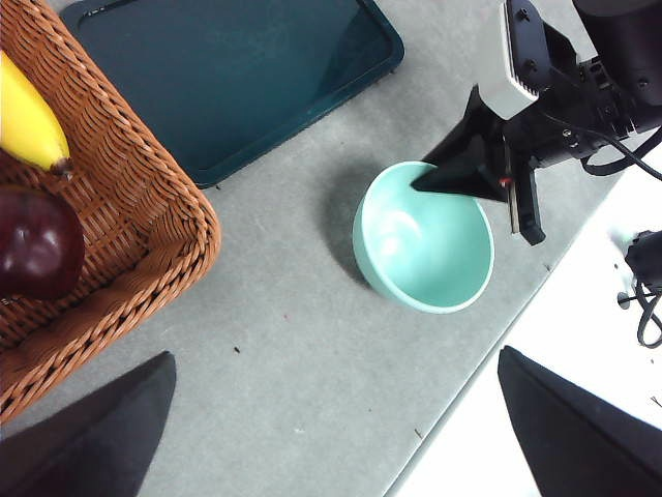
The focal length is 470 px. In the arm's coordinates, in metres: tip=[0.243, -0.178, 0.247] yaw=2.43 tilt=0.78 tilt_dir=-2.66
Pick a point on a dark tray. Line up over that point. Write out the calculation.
Dark tray: at (227, 71)
Going straight down, the gripper lands at: (228, 400)
Offset right in the picture: about -0.022 m
Offset up in the picture: about 0.254 m
Picture right, in the arm's axes = (cos(yaw), sin(yaw)) = (cos(2.43), sin(2.43)) = (-0.757, 0.653)
Picture up, in the arm's axes = (-sin(yaw), cos(yaw)) = (-0.653, -0.757)
Move = offset right * picture right + offset up * picture up = -0.022 * (-0.757, 0.653) + 0.254 * (-0.653, -0.757) = (-0.149, -0.207) m
Goal = tip + move = (0.243, -0.178) + (-0.149, -0.207) = (0.094, -0.385) m
Length of the move = sqrt((-0.149)^2 + (-0.207)^2) = 0.255 m
Already lined up (within 0.02 m)? 0.255 >= 0.02, so no
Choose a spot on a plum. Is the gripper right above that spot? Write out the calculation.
Plum: at (35, 240)
Going straight down, the gripper lands at: (228, 400)
Offset right in the picture: about -0.113 m
Offset up in the picture: about 0.074 m
Picture right, in the arm's axes = (cos(yaw), sin(yaw)) = (cos(2.43), sin(2.43)) = (-0.757, 0.653)
Picture up, in the arm's axes = (-sin(yaw), cos(yaw)) = (-0.653, -0.757)
Move = offset right * picture right + offset up * picture up = -0.113 * (-0.757, 0.653) + 0.074 * (-0.653, -0.757) = (0.037, -0.130) m
Goal = tip + move = (0.243, -0.178) + (0.037, -0.130) = (0.280, -0.308) m
Length of the move = sqrt(0.037^2 + (-0.130)^2) = 0.135 m
Lined up (within 0.02 m)? 0.135 >= 0.02, so no
